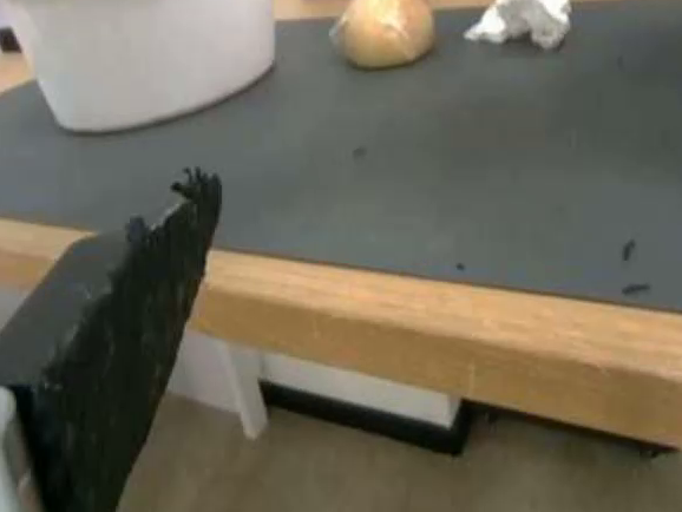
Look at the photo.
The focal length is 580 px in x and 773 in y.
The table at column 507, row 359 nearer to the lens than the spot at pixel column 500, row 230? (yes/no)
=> yes
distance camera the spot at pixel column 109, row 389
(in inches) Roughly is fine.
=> 4 in, roughly.
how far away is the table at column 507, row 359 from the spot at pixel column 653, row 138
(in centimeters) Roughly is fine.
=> Just about 15 cm.
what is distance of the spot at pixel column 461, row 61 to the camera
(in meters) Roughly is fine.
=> The depth is 0.44 m.
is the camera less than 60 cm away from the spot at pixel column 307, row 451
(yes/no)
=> no
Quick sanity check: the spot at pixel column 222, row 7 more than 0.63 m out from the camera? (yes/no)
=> no
